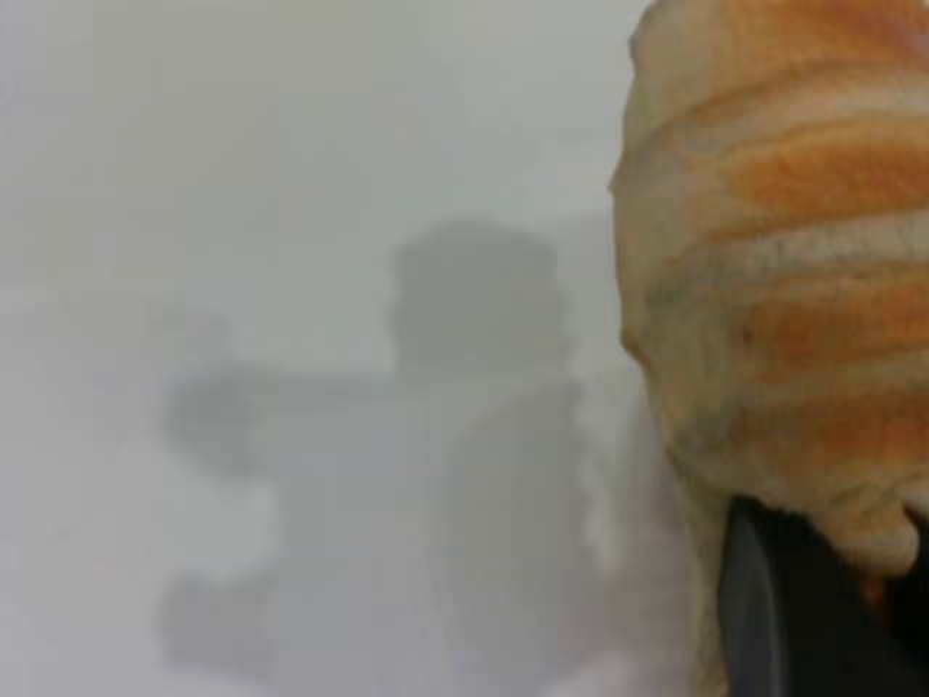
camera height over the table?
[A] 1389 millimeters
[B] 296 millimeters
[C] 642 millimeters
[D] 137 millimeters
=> [B]
